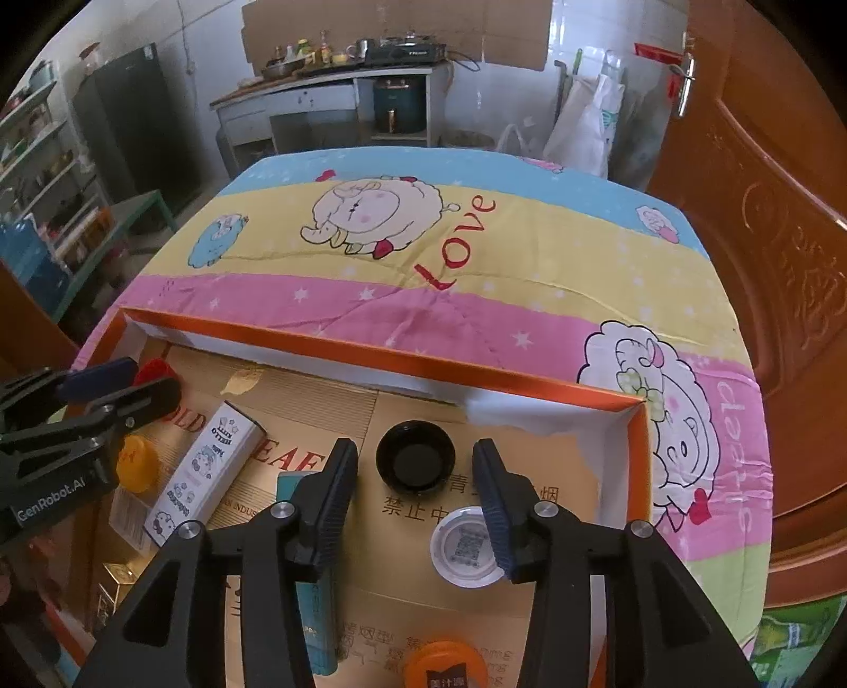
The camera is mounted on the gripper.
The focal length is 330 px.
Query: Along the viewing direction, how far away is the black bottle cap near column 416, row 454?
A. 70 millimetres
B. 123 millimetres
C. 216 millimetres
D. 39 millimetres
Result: B.
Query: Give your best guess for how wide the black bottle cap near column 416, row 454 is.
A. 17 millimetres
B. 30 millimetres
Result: B.
